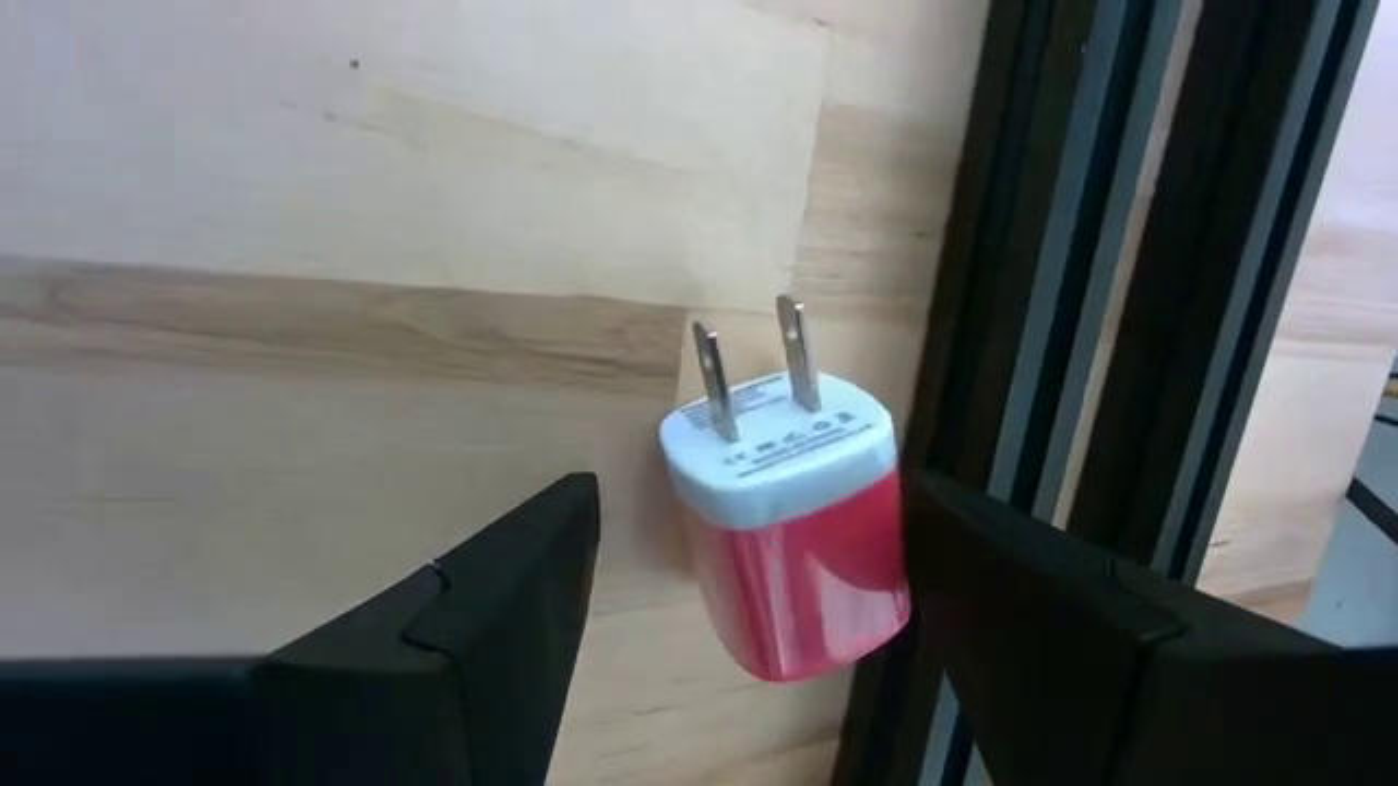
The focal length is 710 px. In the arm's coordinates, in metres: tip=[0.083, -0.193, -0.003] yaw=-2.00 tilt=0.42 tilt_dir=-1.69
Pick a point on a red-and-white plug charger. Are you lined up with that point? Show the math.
Red-and-white plug charger: pixel (778, 446)
Where the gripper would land: (765, 509)
Gap right in the image ≈ -0.003 m
Gap up in the image ≈ 0.014 m
Image right, in the arm's axes = (cos(yaw), sin(yaw)) = (cos(-2.00), sin(-2.00)) = (-0.416, -0.909)
Image up, in the arm's axes = (-sin(yaw), cos(yaw)) = (0.909, -0.416)
Move = gap right * image right + gap up * image up = -0.003 * (-0.416, -0.909) + 0.014 * (0.909, -0.416) = (0.014, -0.003) m
New position = tip + move = (0.083, -0.193) + (0.014, -0.003) = (0.097, -0.196) m
Distance to move = sqrt(0.014^2 + (-0.003)^2) = 0.014 m
Lined up (within 0.02 m)? 0.014 < 0.02, so yes
